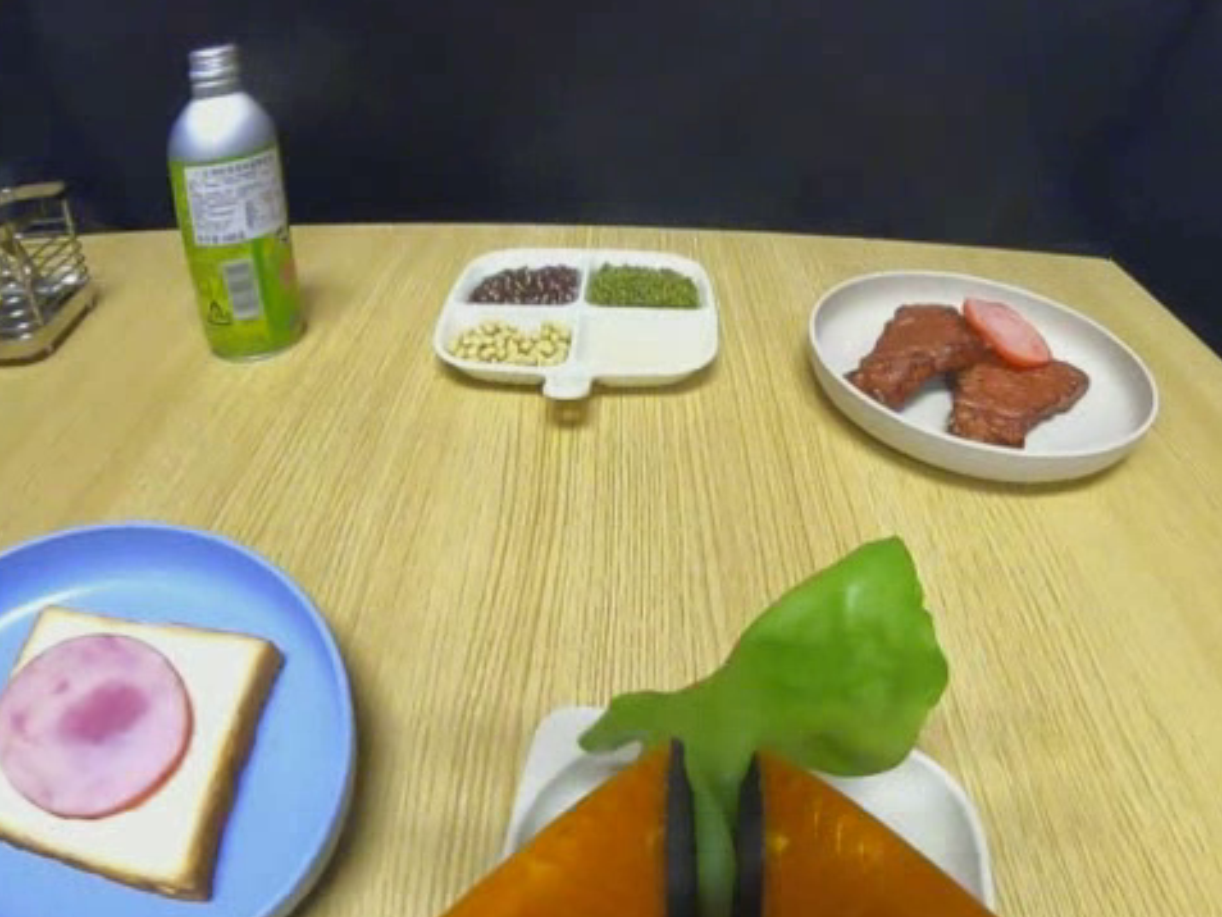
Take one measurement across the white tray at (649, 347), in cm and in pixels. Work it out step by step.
Actual size ≈ 16.6 cm
Opposite edges: (436, 324), (718, 324)
Size in pixels = 718 - 436 = 282 px
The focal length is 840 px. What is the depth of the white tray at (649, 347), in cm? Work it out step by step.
Depth = focal length * actual size / size in pixels = 840 * 16.6 / 282 = 49.4 cm
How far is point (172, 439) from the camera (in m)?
0.367
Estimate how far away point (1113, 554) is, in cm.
35.5
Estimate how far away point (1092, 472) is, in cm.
39.4
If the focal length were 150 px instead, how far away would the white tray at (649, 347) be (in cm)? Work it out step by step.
Depth = focal length * actual size / size in pixels = 150 * 16.6 / 282 = 8.8 cm
